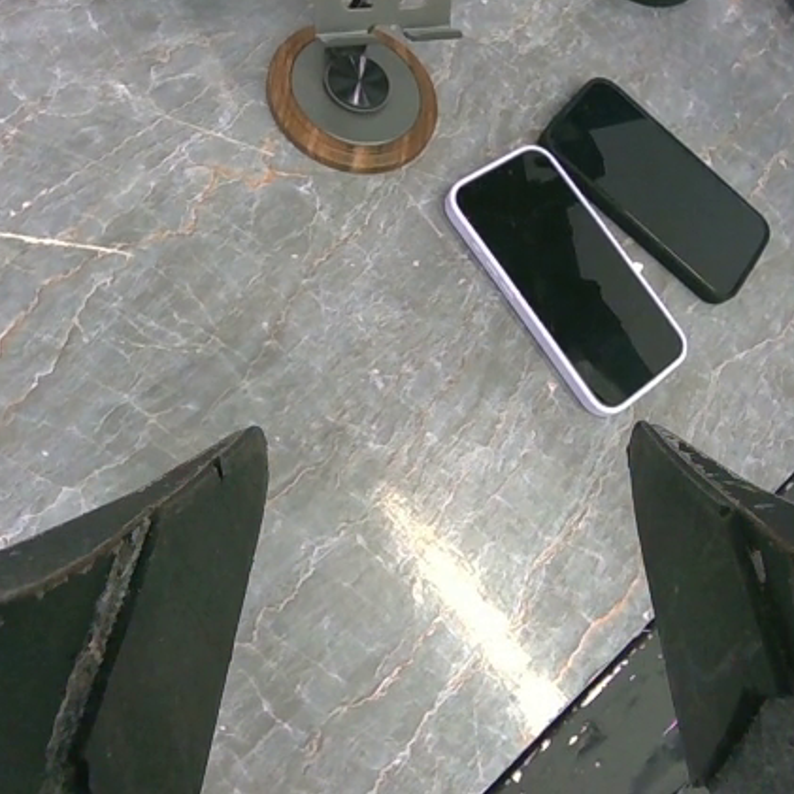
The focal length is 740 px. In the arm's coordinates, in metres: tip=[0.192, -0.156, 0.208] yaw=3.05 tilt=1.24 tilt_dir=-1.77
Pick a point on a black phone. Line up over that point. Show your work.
Black phone: pixel (630, 166)
Going straight down, the gripper lands at: (315, 536)
Offset right in the image ≈ 0.173 m
Offset up in the image ≈ 0.219 m
Image right, in the arm's axes = (cos(yaw), sin(yaw)) = (cos(3.05), sin(3.05)) = (-0.996, 0.091)
Image up, in the arm's axes = (-sin(yaw), cos(yaw)) = (-0.091, -0.996)
Move = offset right * image right + offset up * image up = 0.173 * (-0.996, 0.091) + 0.219 * (-0.091, -0.996) = (-0.192, -0.202) m
Target = tip + move = (0.192, -0.156) + (-0.192, -0.202) = (0.000, -0.358) m
Distance to move = sqrt((-0.192)^2 + (-0.202)^2) = 0.279 m
Lined up before the move (within 0.02 m)? 0.279 >= 0.02, so no
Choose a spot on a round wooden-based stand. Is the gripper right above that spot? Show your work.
Round wooden-based stand: pixel (380, 132)
Going straight down, the gripper lands at: (315, 536)
Offset right in the image ≈ 0.020 m
Offset up in the image ≈ 0.209 m
Image right, in the arm's axes = (cos(yaw), sin(yaw)) = (cos(3.05), sin(3.05)) = (-0.996, 0.091)
Image up, in the arm's axes = (-sin(yaw), cos(yaw)) = (-0.091, -0.996)
Move = offset right * image right + offset up * image up = 0.020 * (-0.996, 0.091) + 0.209 * (-0.091, -0.996) = (-0.039, -0.206) m
Target = tip + move = (0.192, -0.156) + (-0.039, -0.206) = (0.153, -0.362) m
Distance to move = sqrt((-0.039)^2 + (-0.206)^2) = 0.210 m
Lined up (within 0.02 m)? 0.210 >= 0.02, so no
